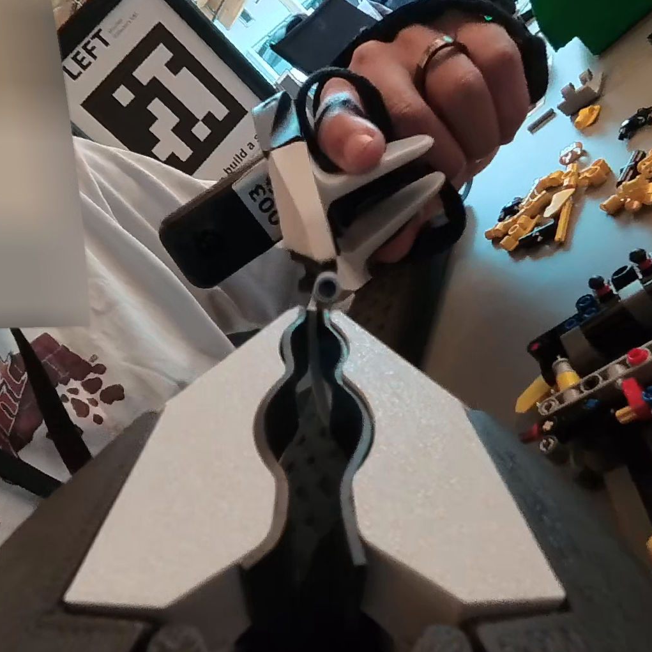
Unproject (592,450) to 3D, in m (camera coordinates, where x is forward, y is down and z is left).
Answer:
(0.170, 0.043, -0.089)

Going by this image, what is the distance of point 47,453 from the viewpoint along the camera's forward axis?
0.310m

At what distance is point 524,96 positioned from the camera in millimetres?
231

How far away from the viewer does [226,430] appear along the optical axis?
90 mm

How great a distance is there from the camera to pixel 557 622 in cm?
5.9

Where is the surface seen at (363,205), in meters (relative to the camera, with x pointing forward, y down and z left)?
(0.214, -0.047, -0.015)

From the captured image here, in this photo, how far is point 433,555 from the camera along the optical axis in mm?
67

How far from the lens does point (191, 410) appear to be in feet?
0.313

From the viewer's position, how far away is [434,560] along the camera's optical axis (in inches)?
2.62

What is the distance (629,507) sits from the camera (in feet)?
0.489

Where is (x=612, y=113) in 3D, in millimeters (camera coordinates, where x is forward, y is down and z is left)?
(358, -138, -191)

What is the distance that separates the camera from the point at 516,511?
7.4 cm

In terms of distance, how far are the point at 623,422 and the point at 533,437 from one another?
0.035m
